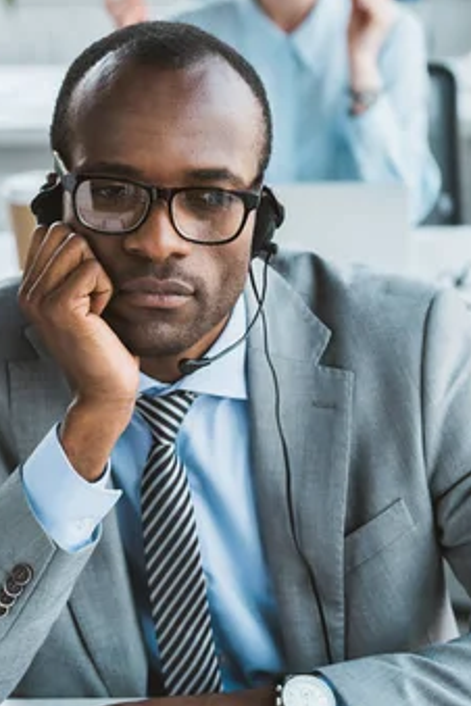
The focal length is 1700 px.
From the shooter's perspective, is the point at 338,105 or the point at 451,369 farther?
the point at 338,105

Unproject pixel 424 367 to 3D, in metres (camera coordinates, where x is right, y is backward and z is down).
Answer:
(0.15, -1.39, 0.01)

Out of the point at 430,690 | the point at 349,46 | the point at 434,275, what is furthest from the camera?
the point at 349,46

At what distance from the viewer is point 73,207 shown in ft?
4.25

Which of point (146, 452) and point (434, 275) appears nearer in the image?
point (146, 452)

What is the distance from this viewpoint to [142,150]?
1.27 meters

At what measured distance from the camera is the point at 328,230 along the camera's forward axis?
207cm

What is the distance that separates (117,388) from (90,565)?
184mm

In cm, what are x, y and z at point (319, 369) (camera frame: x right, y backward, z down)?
(7, -141, 1)

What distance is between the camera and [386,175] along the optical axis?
9.73 feet

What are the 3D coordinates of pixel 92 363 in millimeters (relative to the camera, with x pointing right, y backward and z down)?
(-106, -1261, 8)

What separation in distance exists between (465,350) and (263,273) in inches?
7.1

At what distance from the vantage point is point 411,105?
3105 millimetres

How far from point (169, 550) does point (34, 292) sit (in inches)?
9.6

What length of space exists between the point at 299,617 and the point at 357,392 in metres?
0.19

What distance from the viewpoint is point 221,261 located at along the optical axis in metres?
1.30

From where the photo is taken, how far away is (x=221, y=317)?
1.34 metres

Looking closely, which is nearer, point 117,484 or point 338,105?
point 117,484

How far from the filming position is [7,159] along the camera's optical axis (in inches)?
150

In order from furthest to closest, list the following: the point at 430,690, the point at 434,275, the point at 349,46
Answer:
the point at 349,46 → the point at 434,275 → the point at 430,690

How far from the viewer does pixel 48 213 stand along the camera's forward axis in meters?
1.36

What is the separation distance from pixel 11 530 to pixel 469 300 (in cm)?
120

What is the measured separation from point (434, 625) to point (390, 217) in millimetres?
770
